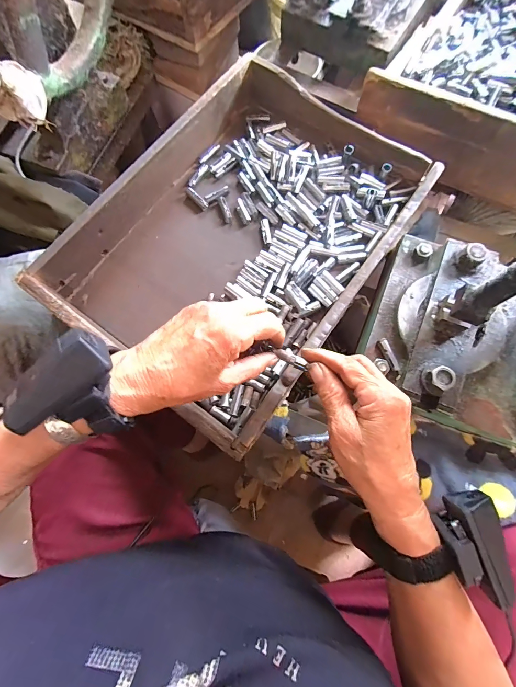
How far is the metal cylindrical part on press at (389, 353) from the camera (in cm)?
36.7
